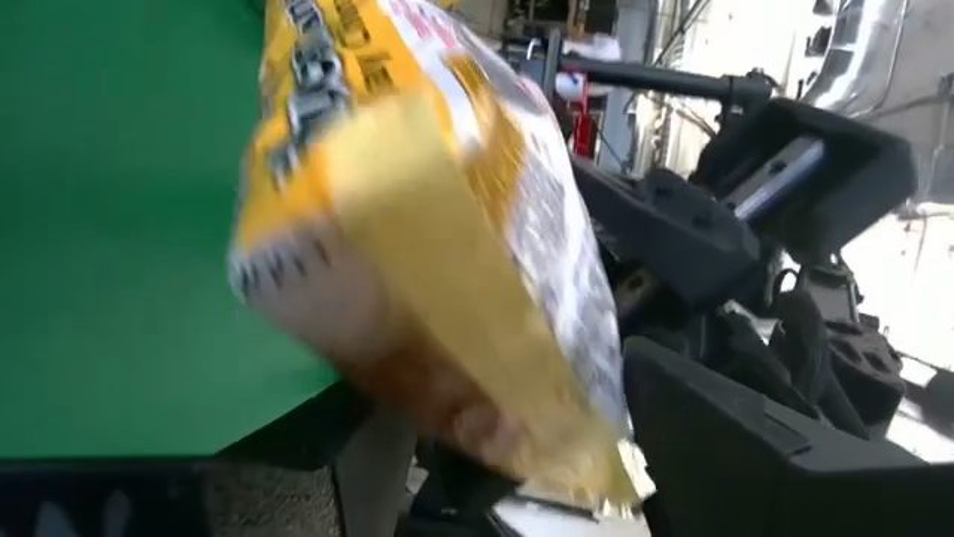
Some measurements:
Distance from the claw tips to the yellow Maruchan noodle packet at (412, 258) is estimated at 5.6 cm.
